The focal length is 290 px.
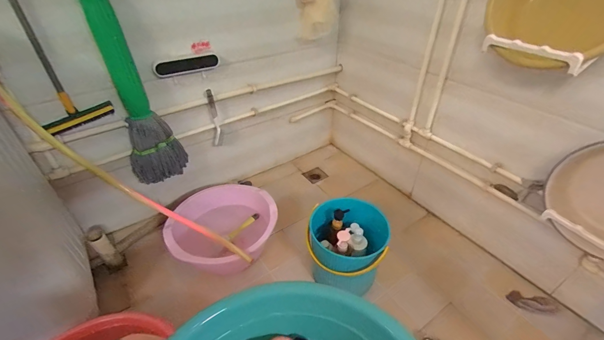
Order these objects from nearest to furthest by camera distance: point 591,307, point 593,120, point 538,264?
point 593,120 < point 591,307 < point 538,264

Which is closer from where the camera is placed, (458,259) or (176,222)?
(176,222)

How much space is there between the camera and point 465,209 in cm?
120.9

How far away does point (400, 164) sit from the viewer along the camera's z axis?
1677 mm

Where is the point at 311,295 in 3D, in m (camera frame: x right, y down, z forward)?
(0.015, 0.203, 0.471)

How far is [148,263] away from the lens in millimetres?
1114

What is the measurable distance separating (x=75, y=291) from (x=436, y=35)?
4.355 ft

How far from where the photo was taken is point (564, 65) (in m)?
0.628

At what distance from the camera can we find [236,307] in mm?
454

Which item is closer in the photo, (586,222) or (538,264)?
(586,222)

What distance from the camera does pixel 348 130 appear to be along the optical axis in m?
1.665

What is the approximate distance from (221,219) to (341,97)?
0.874 m

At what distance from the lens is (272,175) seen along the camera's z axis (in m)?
1.537

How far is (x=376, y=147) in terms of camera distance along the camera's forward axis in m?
1.684

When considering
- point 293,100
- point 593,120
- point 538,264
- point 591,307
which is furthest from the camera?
point 293,100

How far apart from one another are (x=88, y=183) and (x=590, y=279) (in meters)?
1.693

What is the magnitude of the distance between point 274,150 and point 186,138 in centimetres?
46.8

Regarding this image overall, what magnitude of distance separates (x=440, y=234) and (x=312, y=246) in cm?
63.4

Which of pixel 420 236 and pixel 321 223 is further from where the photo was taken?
pixel 420 236

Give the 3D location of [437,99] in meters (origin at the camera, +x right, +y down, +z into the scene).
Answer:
(0.508, -0.263, 1.091)

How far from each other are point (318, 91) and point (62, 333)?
130.8 cm

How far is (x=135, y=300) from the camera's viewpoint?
105.3cm

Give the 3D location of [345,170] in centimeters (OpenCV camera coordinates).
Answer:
(23.7, 0.3, 159.2)
